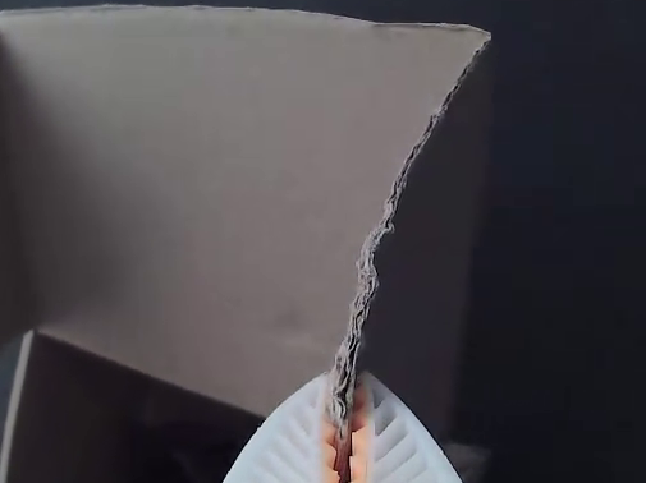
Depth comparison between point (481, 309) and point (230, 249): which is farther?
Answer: point (481, 309)
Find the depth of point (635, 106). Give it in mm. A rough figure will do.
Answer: 278mm
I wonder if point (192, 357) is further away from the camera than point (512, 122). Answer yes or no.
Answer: no
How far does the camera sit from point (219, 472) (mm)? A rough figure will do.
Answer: 283mm
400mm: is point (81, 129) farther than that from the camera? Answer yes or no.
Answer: no
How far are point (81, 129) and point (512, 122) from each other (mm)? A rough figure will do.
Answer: 181mm
